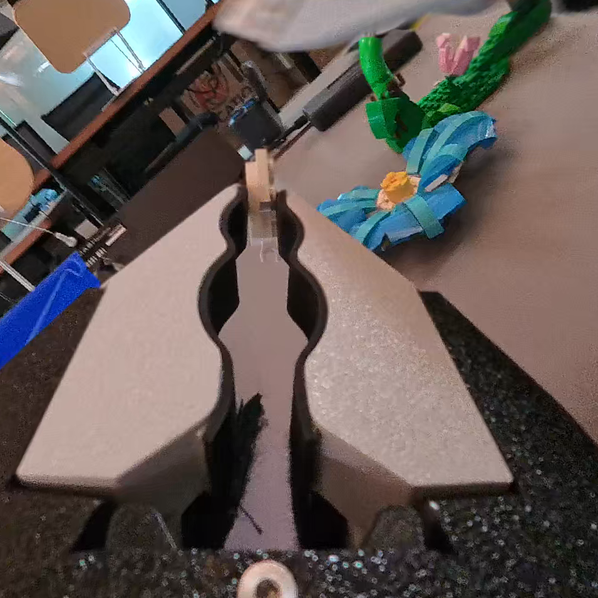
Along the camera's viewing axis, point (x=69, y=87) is 3315 millimetres out.
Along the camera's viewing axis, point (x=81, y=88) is 2450 millimetres out.
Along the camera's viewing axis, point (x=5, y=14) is 1484 millimetres out.
